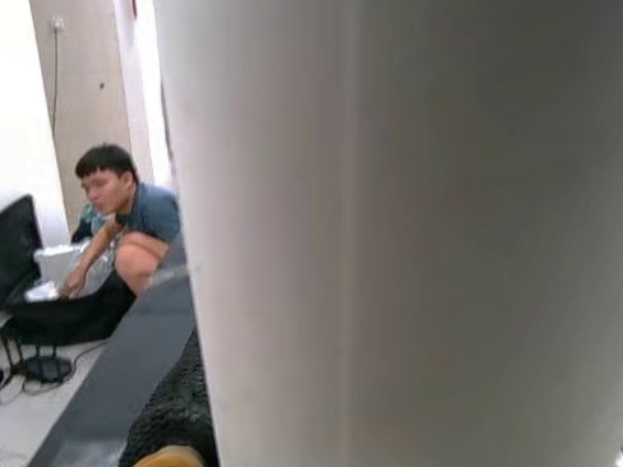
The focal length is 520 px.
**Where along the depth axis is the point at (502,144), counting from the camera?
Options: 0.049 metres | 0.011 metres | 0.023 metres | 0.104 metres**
0.049 metres

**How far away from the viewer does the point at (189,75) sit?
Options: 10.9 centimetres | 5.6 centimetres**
5.6 centimetres

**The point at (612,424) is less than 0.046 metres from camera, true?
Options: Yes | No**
No

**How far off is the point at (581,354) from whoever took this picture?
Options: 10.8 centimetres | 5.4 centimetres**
5.4 centimetres

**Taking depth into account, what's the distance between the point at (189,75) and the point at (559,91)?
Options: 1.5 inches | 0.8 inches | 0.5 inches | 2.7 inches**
1.5 inches

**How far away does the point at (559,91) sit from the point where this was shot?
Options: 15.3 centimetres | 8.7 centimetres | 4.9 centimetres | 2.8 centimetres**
4.9 centimetres

